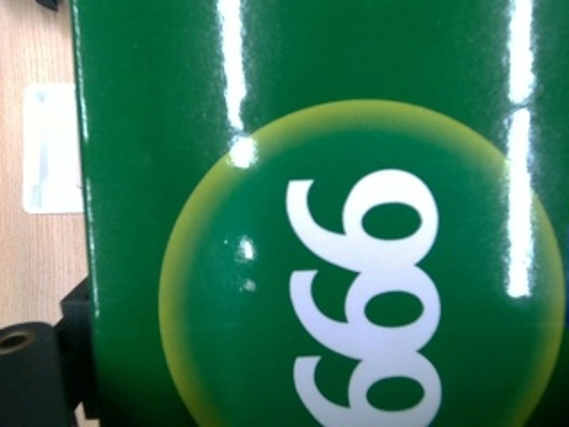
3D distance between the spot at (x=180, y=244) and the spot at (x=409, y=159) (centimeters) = 3.9
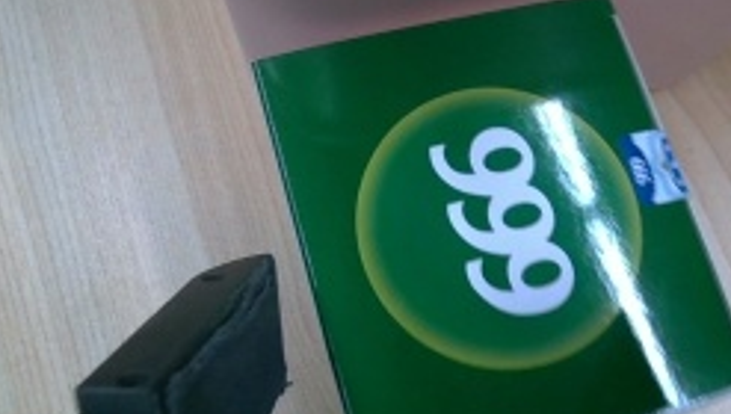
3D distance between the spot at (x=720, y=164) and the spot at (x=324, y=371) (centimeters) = 14.6
